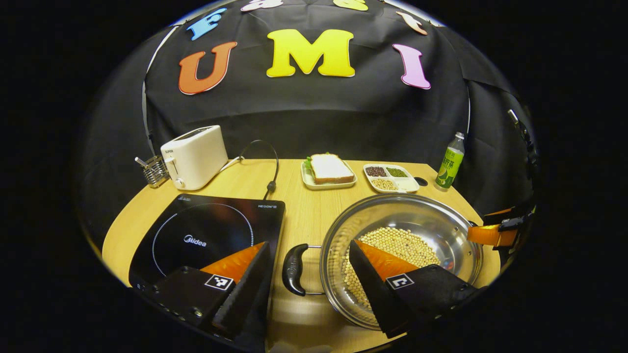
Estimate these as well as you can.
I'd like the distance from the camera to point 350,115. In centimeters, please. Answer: 53.9 cm
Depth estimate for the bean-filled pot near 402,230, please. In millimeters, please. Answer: 232 mm
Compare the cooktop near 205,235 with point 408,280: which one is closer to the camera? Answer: point 408,280
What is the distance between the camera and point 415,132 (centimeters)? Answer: 54.7 cm
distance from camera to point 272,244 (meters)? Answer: 0.193 m
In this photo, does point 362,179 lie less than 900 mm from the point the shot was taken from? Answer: yep
